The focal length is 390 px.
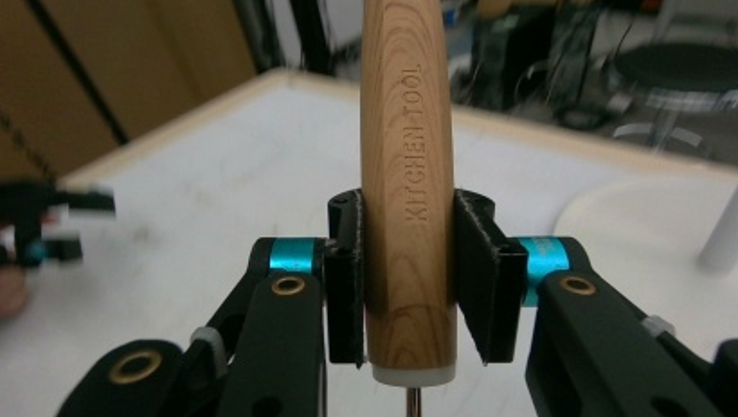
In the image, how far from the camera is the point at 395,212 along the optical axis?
0.09 metres

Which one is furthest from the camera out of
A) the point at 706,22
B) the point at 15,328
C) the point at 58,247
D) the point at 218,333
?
the point at 706,22

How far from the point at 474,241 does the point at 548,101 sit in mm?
1778

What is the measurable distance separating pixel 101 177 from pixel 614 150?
25.25 inches

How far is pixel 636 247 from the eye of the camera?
28.7 cm

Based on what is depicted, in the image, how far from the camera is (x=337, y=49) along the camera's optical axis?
232.9 cm

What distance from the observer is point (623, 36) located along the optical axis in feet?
5.84

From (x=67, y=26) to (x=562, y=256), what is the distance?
6.319 feet

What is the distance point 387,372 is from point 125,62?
6.404 feet

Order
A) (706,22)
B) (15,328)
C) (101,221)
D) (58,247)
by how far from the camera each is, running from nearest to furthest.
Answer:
(58,247) < (15,328) < (101,221) < (706,22)

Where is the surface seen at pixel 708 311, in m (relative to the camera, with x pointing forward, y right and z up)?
(0.242, 0.210, -0.064)

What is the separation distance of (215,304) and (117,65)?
1698 mm

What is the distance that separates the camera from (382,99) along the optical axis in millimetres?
95

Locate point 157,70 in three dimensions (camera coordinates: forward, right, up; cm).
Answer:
(172.0, -93.9, 61.1)

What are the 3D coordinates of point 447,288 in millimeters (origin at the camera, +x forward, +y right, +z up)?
(90, 18, -18)

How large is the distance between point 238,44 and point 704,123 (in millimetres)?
2043

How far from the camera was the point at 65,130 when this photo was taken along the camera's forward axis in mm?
1539

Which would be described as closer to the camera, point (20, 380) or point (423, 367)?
point (423, 367)

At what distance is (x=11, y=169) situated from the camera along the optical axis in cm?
146.9

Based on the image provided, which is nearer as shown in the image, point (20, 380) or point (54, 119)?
point (20, 380)

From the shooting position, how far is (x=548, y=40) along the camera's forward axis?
1.57m

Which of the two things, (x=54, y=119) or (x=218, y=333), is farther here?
(x=54, y=119)

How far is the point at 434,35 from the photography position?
3.97 inches
